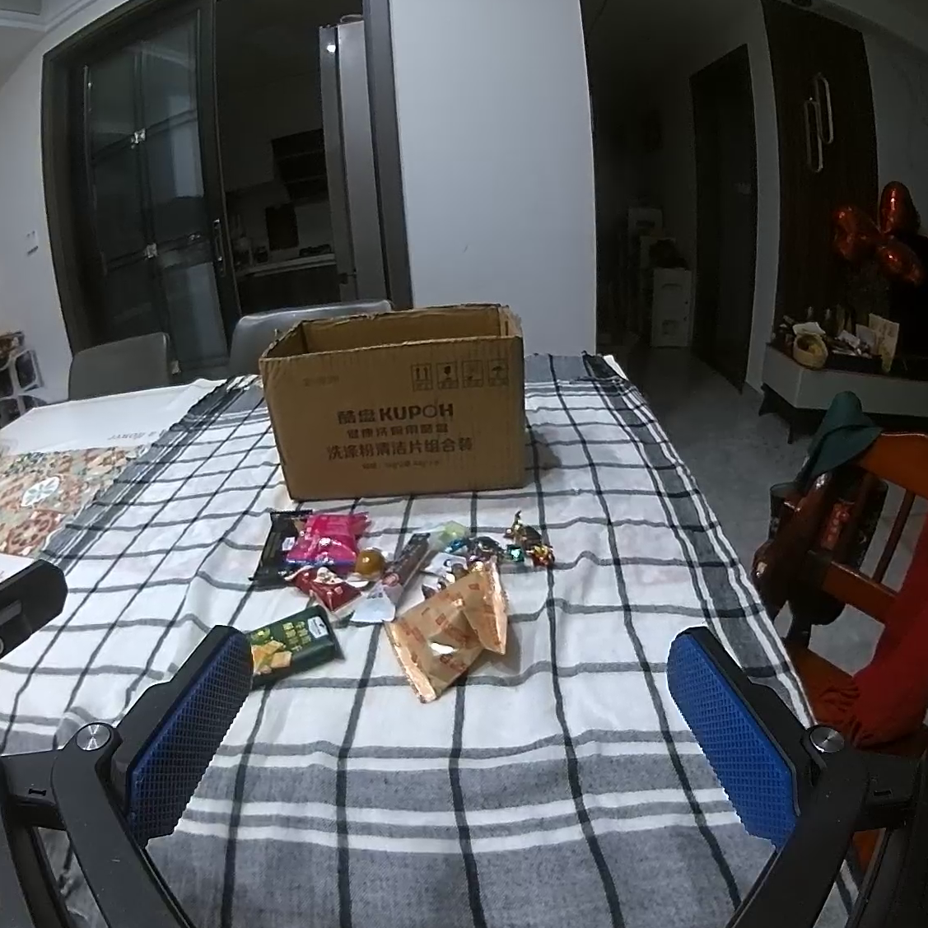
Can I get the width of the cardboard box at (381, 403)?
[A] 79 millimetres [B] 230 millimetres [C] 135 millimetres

B

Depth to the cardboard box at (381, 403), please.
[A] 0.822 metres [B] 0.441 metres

B

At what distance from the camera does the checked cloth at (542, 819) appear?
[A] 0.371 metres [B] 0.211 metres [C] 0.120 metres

B

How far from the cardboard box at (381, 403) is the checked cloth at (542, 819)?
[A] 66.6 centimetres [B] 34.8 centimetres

B

